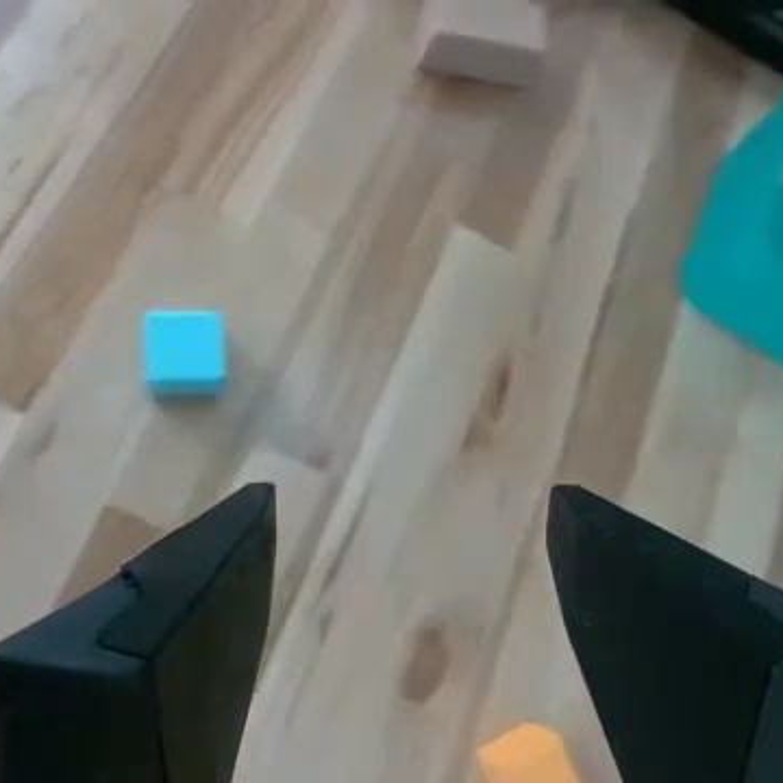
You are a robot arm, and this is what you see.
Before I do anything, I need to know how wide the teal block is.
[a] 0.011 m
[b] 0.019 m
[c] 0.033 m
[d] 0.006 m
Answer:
[c]
